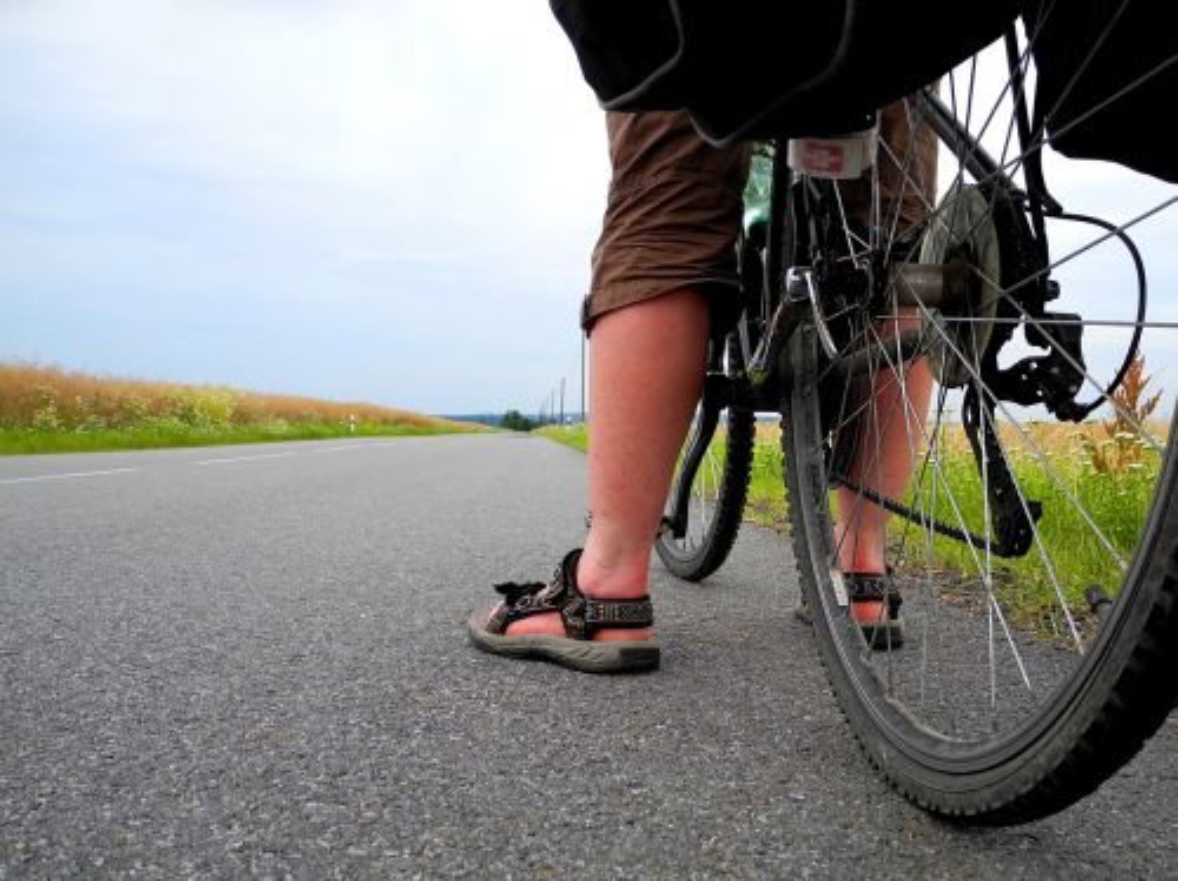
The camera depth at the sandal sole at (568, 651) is 1.69 m.
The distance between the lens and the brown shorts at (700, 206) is 1.64 m.
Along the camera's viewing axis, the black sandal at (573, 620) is 1.73 m out.
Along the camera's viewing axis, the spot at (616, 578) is 1.73 m out.
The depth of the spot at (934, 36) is 1.11 m.
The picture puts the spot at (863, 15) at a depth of 1.09 m.
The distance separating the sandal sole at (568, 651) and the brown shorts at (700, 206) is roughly 0.59 m.
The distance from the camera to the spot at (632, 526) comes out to 1.71 m.
